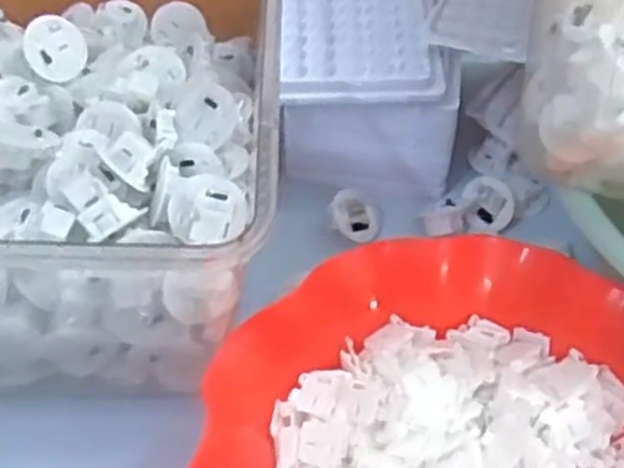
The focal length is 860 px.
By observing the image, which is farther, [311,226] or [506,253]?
[311,226]

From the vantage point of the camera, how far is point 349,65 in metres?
0.46

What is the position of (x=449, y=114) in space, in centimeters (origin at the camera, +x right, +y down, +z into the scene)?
(7.7, -6.7, 47.3)

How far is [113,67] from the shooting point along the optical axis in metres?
0.45

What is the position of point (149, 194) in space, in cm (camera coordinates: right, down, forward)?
(-7.3, -1.8, 39.9)

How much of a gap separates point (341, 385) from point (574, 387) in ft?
0.35

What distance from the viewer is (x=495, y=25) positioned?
0.47 m

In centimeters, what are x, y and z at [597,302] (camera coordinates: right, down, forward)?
(13.3, 3.2, 39.0)

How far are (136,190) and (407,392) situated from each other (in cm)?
15.3

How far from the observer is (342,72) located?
0.45 meters

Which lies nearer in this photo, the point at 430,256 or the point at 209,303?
the point at 209,303

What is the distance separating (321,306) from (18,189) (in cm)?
14.9

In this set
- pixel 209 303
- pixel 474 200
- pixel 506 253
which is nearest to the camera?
pixel 209 303

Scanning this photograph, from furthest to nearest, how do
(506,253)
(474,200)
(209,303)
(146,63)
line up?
(474,200) → (146,63) → (506,253) → (209,303)

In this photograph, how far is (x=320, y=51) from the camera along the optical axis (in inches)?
18.26

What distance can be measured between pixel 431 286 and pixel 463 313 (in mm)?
21

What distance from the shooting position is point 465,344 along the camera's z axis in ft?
1.34

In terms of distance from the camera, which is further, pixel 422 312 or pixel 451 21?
pixel 451 21

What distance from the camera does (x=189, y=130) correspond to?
1.321 ft

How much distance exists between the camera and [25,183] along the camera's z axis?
0.41m

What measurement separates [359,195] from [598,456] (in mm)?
198

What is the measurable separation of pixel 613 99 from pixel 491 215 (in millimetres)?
185

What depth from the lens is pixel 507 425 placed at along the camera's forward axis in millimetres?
380
